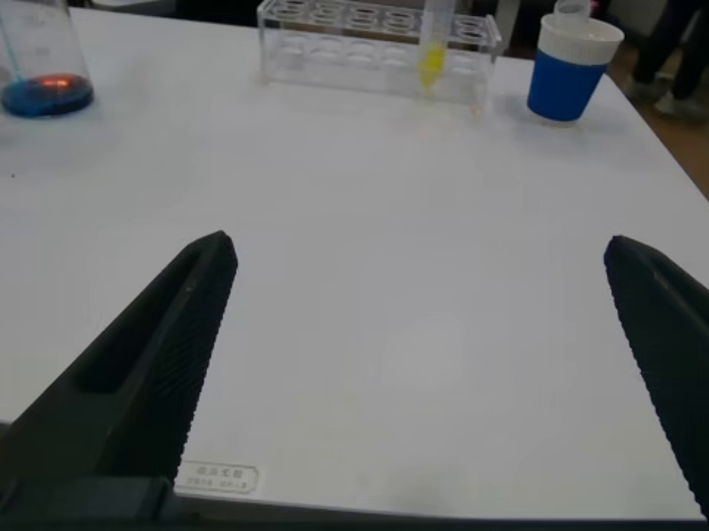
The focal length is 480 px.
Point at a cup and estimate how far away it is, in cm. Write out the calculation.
Position in the image: (576, 44)
Endpoints: (535, 64), (601, 74)
Span in the image = sqrt((601 - 535)^2 + (74 - 64)^2) = 67 px
Physical span: about 6.2 cm
Distance from the camera = focal length * physical span / span in the image = 480 * 6.2 / 67 = 44.4 cm
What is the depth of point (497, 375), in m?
0.26
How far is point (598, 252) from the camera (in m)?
0.35
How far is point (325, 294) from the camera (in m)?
0.30
